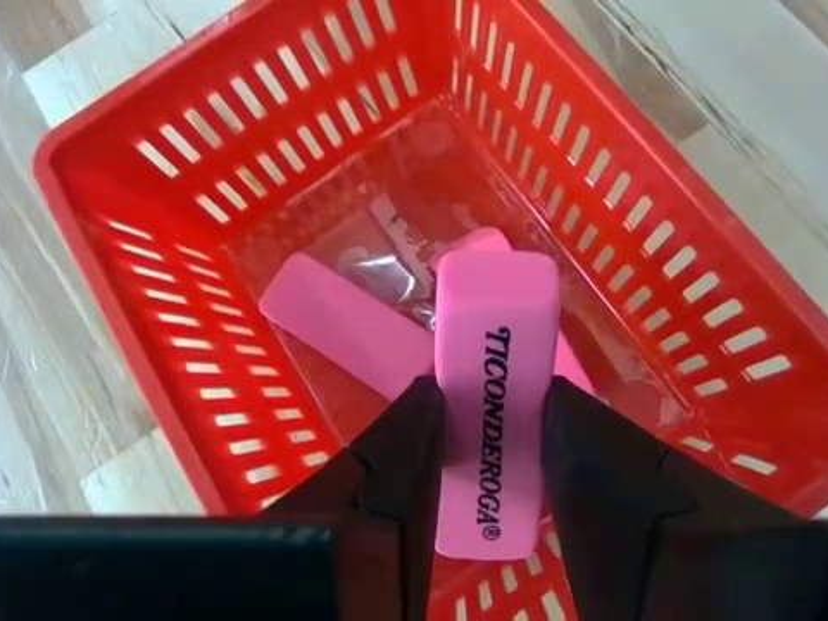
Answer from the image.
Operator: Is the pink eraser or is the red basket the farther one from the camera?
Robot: the red basket
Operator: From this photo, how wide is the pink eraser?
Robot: around 17 mm
